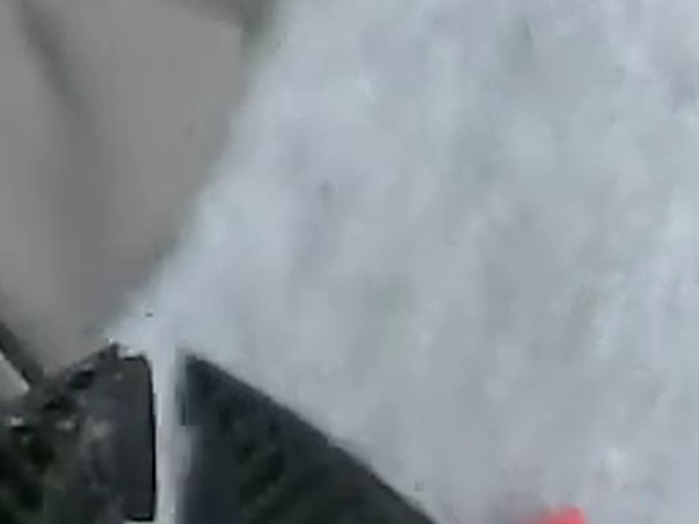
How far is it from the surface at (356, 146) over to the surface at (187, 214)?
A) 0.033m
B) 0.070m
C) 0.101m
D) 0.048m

A) 0.033m

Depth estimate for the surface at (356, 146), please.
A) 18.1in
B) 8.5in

B) 8.5in

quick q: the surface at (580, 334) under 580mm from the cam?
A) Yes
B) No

A) Yes

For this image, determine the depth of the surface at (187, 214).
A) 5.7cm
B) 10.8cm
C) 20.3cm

C) 20.3cm

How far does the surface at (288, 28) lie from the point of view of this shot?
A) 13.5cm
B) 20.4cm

B) 20.4cm

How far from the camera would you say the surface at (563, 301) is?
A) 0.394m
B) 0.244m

B) 0.244m

